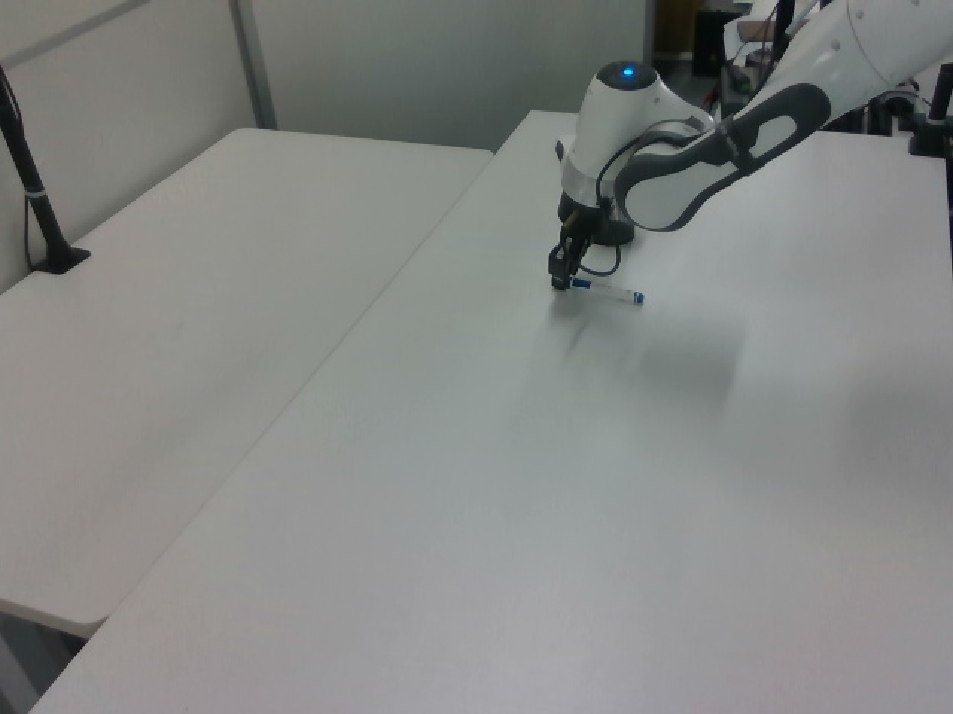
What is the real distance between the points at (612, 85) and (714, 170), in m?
0.167
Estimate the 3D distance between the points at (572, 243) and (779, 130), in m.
0.360
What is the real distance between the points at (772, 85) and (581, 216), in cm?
32.9
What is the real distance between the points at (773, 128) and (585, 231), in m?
0.332
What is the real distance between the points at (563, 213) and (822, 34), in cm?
41.1
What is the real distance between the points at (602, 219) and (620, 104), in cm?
18.9
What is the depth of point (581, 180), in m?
1.174
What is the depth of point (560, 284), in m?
1.334
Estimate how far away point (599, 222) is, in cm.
123.2
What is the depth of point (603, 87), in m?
1.080
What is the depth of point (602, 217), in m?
1.227
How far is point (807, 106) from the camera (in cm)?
94.2
